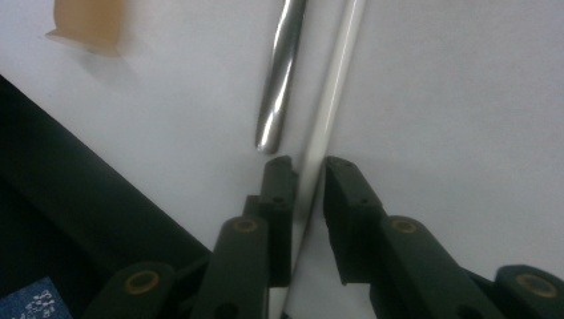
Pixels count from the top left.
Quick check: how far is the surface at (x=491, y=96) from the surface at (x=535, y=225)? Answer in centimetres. 5.1 centimetres
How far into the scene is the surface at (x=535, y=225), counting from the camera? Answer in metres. 0.107 metres
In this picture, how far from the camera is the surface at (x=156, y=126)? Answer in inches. 4.4 inches
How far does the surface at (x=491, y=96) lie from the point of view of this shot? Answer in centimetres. 10.2 centimetres
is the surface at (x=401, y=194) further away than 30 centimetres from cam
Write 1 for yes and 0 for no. 0
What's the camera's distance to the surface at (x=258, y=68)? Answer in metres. 0.106 metres
